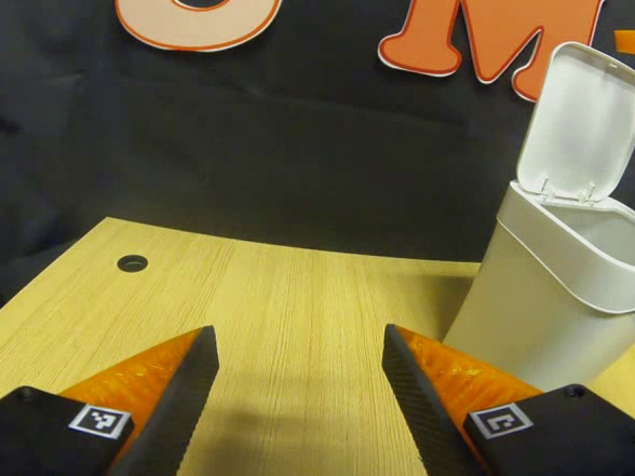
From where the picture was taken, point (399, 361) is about 135mm away.
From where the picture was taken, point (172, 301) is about 493mm away.
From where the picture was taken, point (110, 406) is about 82mm away.
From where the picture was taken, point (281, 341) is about 469mm away.
